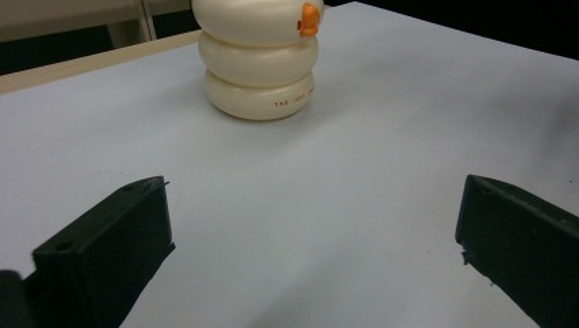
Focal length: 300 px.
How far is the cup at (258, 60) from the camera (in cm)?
24.7
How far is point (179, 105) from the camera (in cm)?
28.1
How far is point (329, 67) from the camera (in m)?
0.354
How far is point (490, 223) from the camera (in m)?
0.082
